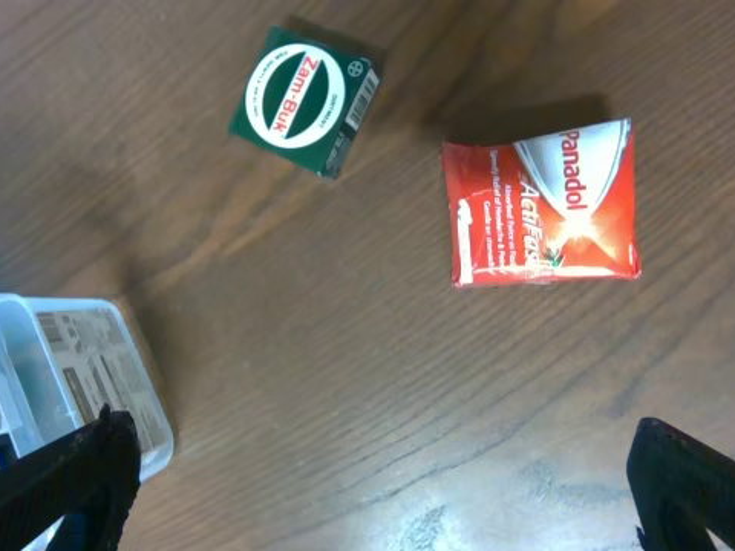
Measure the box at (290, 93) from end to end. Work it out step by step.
Physical size ≈ 6.4 cm
Edges: (250, 76), (360, 124)
Apparent size = sqrt((360 - 250)^2 + (124 - 76)^2) = 120 px
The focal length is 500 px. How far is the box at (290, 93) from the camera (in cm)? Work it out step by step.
Distance from the camera = focal length * physical size / apparent size = 500 * 6.4 / 120 = 26.7 cm
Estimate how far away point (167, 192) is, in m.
0.306
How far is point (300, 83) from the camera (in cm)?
25.9
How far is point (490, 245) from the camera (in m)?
0.226
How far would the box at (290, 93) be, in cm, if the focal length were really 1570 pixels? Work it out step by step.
Distance from the camera = focal length * physical size / apparent size = 1570 * 6.4 / 120 = 83.7 cm
